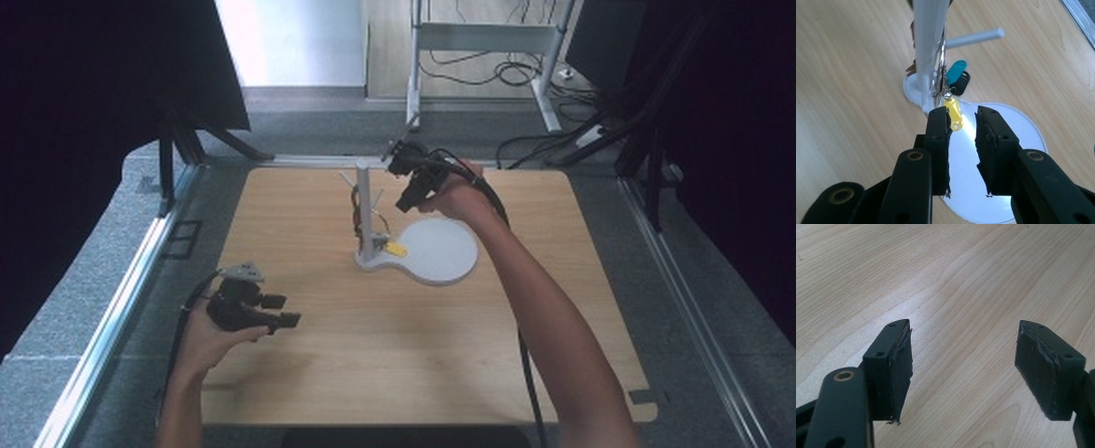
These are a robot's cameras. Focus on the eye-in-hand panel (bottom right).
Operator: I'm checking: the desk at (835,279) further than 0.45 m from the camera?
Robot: No
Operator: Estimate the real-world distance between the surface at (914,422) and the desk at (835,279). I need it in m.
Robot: 0.130 m
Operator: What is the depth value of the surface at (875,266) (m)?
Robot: 0.198 m
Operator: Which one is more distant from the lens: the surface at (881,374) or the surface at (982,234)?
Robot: The surface at (982,234)
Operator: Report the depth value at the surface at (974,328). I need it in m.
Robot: 0.194 m
